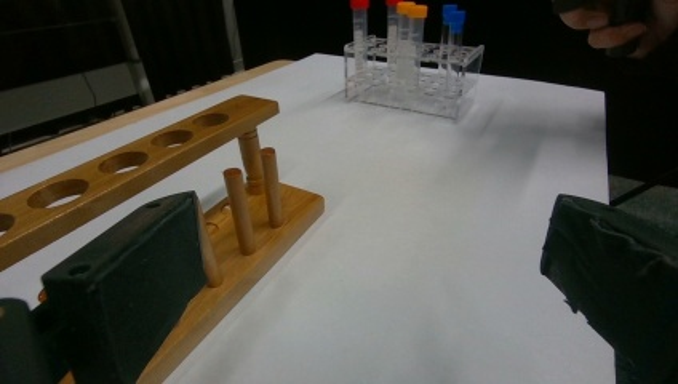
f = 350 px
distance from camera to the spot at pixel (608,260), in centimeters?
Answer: 6.8 centimeters
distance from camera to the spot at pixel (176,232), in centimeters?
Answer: 7.3 centimeters
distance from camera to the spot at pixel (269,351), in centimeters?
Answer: 17.8 centimeters
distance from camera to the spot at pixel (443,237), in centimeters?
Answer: 24.7 centimeters
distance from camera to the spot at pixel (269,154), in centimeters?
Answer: 20.6 centimeters
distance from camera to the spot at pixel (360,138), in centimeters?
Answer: 38.2 centimeters
